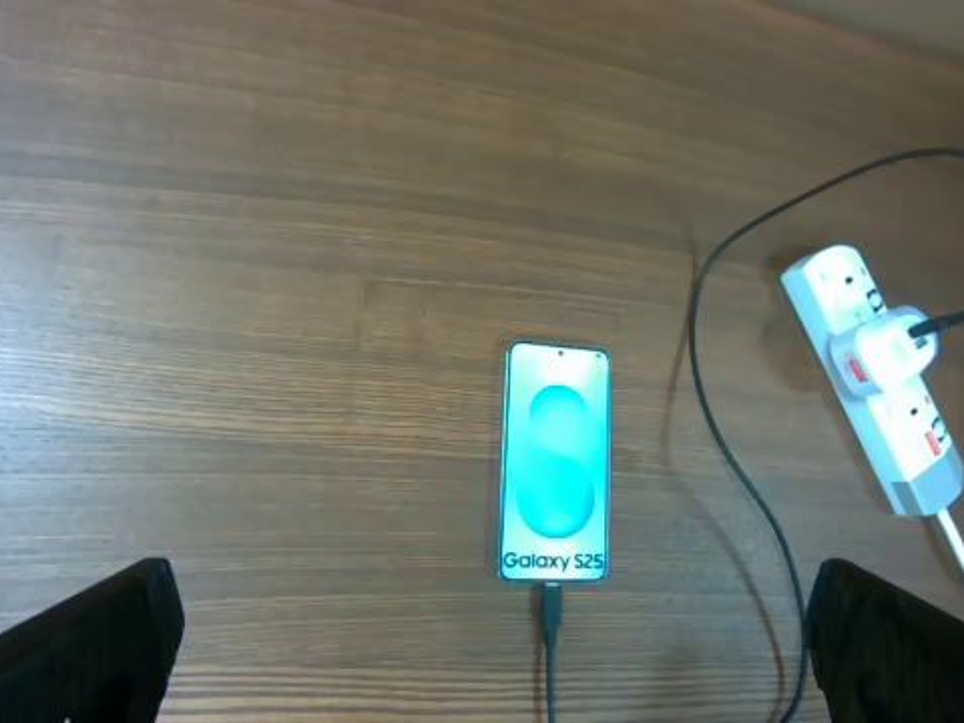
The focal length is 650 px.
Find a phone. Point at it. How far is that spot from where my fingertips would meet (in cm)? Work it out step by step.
Where the fingertips would meet: pixel (494, 593), depth ~ 9.5 cm
Phone: pixel (555, 450), depth ~ 40.8 cm
Forward = object depth - fingertip depth = 40.8 - 9.5 = 31.3 cm
Right of the fingertips ~ 3.5 cm
Down from the fingertips ~ 2.1 cm
Distance = sqrt(forward**2 + right**2 + down**2) = sqrt(31.3**2 + 3.5**2 + 2.1**2) = 31.6 cm
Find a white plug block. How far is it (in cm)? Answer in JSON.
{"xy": [828, 282], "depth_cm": 47.3}
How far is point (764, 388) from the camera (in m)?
0.472
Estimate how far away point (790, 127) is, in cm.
52.3
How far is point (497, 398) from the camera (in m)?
0.412
